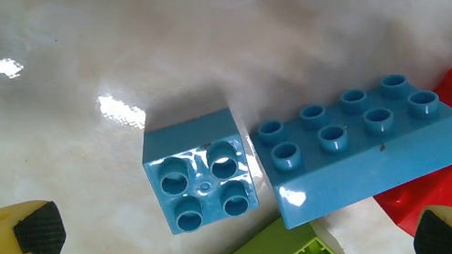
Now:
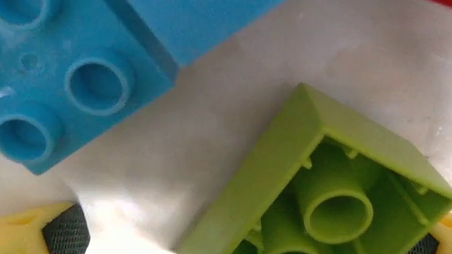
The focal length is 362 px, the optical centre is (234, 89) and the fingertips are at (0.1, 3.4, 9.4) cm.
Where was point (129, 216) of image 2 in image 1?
out of view
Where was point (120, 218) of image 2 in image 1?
out of view
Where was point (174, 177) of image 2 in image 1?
[212, 236]
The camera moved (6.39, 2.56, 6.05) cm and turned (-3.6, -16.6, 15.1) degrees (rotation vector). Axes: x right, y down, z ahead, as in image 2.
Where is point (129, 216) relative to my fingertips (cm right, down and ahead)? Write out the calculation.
Match in image 1: out of view, so can't triangulate
Estimated depth ~ 9.4 cm
Right of the camera = (x - centre x) * depth / focal length = (129 - 234) * 9.4 / 362 = -2.7 cm
Down from the camera = (y - centre y) * depth / focal length = (216 - 89) * 9.4 / 362 = 3.3 cm
From the fingertips = (right, down, depth) - fingertips = (-2.7, 3.3, 9.4) - (0.1, 3.4, 9.4) = (-2.8, -0.1, 0.0) cm
Between the fingers? maybe
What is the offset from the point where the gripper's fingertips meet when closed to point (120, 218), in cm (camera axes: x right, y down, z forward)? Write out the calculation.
Match in image 1: out of view, so can't triangulate
Estimated depth ~ 9.4 cm
Right of the camera = (x - centre x) * depth / focal length = (120 - 234) * 9.4 / 362 = -3.0 cm
Down from the camera = (y - centre y) * depth / focal length = (218 - 89) * 9.4 / 362 = 3.3 cm
From the fingertips = (right, down, depth) - fingertips = (-3.0, 3.3, 9.4) - (0.1, 3.4, 9.4) = (-3.1, -0.1, 0.0) cm
Between the fingers? maybe
